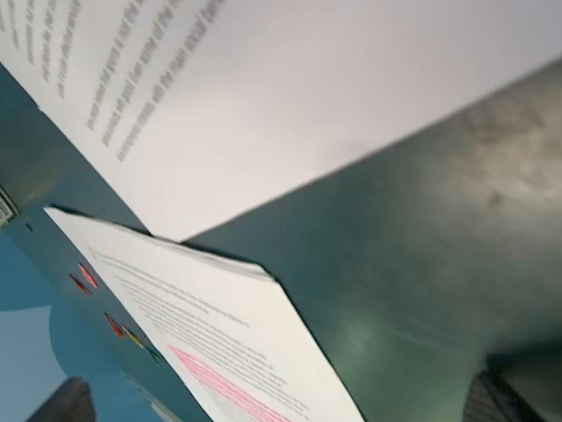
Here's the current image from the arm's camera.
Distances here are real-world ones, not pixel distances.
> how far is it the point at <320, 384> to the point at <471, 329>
84 millimeters
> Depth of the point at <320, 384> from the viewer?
165 millimeters
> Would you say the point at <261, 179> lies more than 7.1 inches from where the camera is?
nope
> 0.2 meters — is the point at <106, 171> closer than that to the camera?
yep
